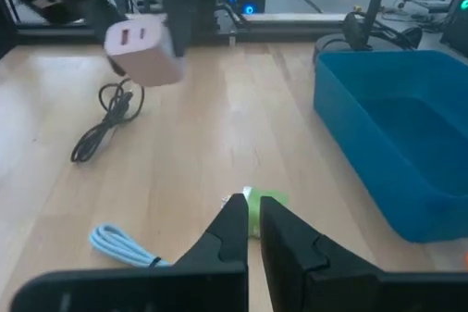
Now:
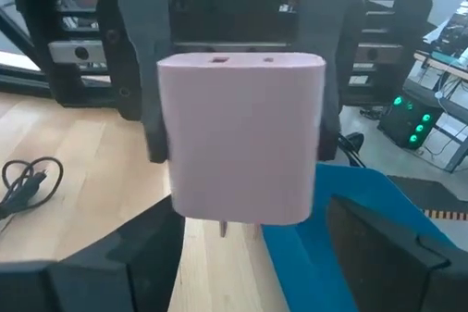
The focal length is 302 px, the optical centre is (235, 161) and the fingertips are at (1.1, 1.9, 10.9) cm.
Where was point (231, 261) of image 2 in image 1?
[298, 143]
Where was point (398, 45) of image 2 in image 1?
out of view
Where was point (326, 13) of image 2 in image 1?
out of view
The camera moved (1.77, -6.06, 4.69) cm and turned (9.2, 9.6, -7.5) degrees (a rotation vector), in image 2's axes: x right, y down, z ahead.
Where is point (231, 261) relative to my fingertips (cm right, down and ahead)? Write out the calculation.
Same point in image 1: (298, 143)
Lens distortion: small
Without the rotation = (298, 143) rotated by (-9.2, -9.6, 7.5) degrees = (245, 196)
Disparity in y = 196 - 261 = -65 px
Pixels from centre = 196 - 161 = 35 px
Depth = (focal length × move down - pixels from centre × move ahead) / disparity = (302 × (-6.06) - 35 × 4.69) / (-65) = (-1830.12 - 164.15) / (-65) = -1994.27 / (-65) = 30.7 cm
Right of the camera = (x - centre x) × depth / focal length = (231 - 235) × 30.7 / 302 = -0.4 cm
Down from the camera = (y - centre y) × depth / focal length = (261 - 161) × 30.7 / 302 = 10.2 cm
Offset = (right, down, depth) - fingertips = (-0.4, 10.2, 30.7) - (1.1, 1.9, 10.9) = (-1.5, 8.3, 19.8) cm
Would the fingertips close on that exact spot? no
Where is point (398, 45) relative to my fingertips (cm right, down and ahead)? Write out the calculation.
Same point in image 1: out of view, so can't triangulate
Estimated depth ≈ 15.0 cm
Right of the camera = (x - centre x) × depth / focal length = (398 - 235) × 15.0 / 302 = 8.1 cm
Down from the camera = (y - centre y) × depth / focal length = (45 - 161) × 15.0 / 302 = -5.8 cm
Offset = (right, down, depth) - fingertips = (8.1, -5.8, 15.0) - (1.1, 1.9, 10.9) = (7.0, -7.7, 4.1) cm
Would the fingertips close on that exact spot? no
